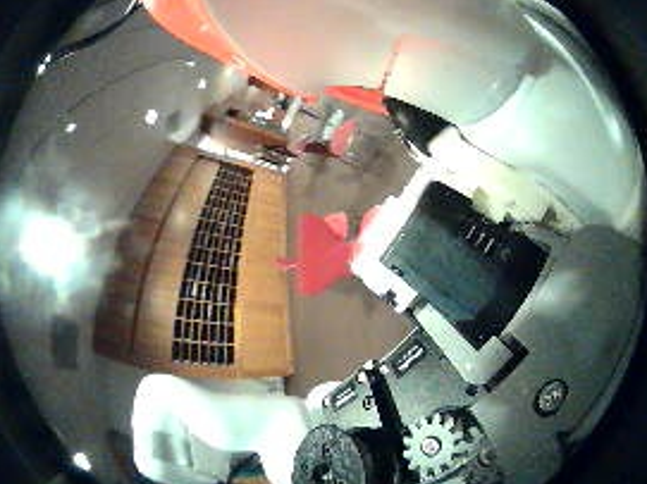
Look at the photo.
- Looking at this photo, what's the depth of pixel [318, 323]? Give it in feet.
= 7.0
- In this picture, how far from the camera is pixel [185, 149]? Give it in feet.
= 10.6
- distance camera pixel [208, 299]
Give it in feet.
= 7.8
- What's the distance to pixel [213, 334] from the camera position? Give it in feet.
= 7.0
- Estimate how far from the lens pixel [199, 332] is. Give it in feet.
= 6.7
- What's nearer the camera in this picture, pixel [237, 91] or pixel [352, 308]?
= pixel [352, 308]
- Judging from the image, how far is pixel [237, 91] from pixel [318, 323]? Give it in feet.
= 21.3
